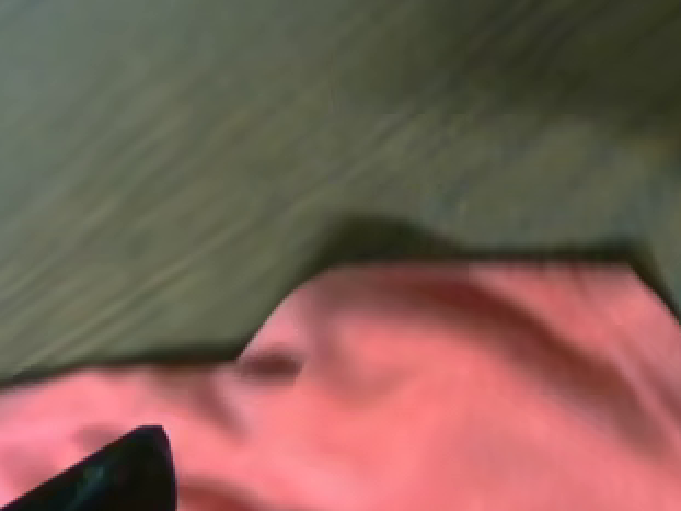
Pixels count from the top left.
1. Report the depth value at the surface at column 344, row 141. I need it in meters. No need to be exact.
0.20
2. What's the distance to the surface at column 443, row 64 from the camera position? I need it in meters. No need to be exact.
0.19
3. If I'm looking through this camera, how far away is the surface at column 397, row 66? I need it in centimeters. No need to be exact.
19
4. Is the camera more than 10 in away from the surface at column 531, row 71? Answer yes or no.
no
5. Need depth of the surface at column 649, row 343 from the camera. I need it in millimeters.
165
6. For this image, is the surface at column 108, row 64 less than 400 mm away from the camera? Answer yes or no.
yes
